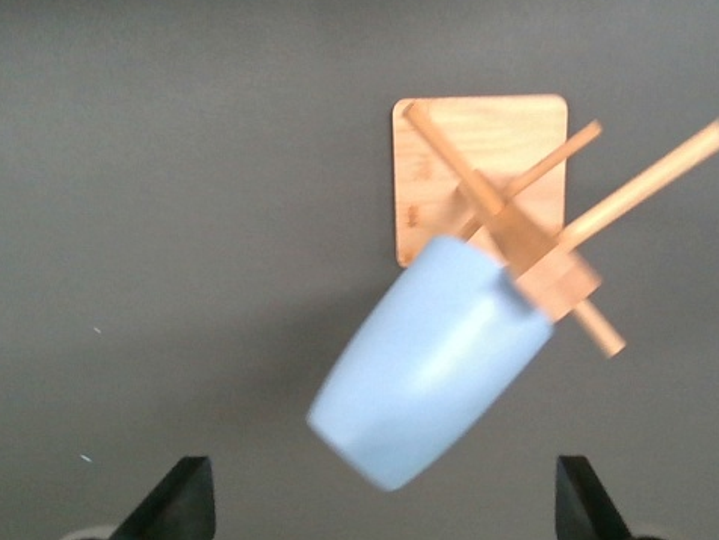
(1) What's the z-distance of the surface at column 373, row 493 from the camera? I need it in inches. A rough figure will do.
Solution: 26
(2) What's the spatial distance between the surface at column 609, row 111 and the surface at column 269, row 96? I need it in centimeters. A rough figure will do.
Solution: 32
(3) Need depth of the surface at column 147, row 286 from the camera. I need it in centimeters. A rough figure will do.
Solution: 61
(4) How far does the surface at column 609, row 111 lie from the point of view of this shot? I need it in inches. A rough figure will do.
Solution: 21
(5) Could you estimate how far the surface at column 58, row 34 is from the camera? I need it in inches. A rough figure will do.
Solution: 22
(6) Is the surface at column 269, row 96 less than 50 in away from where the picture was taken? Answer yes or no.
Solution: Yes.
